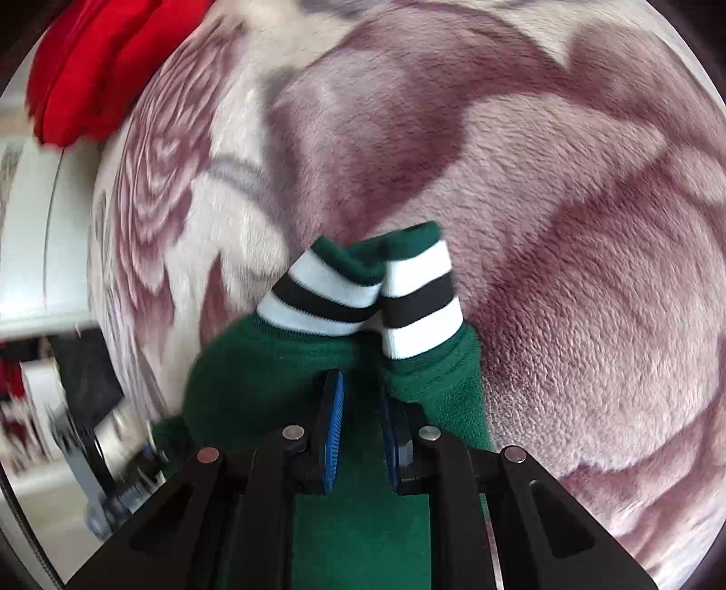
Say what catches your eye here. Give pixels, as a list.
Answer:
- green sweater (254,372)

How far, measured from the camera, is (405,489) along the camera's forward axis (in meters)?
0.068
